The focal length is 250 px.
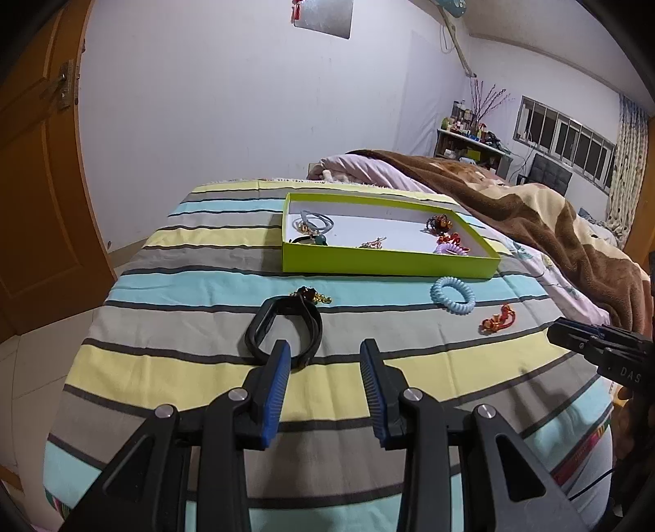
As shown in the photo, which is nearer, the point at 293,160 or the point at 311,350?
the point at 311,350

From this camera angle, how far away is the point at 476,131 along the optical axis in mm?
1898

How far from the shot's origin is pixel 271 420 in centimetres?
6.8

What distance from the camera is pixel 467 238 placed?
1.129ft

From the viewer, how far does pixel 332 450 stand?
12.7cm

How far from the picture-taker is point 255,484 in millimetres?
104

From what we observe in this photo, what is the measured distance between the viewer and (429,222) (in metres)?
0.364

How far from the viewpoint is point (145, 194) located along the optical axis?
96.8 centimetres

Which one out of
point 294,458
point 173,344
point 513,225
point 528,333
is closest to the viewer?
point 294,458

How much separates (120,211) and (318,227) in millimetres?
1197

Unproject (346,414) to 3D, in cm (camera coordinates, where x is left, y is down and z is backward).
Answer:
(-1.5, 8.7, -14.9)

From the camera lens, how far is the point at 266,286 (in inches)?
9.31

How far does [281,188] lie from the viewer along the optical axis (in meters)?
0.453

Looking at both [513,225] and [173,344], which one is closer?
[173,344]

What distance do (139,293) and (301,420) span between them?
0.650ft

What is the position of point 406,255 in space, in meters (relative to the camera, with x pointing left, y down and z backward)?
(-0.086, -0.027, -0.252)

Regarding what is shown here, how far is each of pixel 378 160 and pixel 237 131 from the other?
80.1cm

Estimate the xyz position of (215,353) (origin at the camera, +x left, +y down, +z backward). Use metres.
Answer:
(0.082, 0.055, -0.173)

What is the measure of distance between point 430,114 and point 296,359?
246.2 centimetres

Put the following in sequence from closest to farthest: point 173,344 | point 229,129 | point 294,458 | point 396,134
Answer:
1. point 294,458
2. point 173,344
3. point 229,129
4. point 396,134

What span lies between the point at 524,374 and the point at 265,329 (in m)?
0.246

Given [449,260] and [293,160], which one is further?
[293,160]

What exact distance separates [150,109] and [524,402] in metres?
1.429
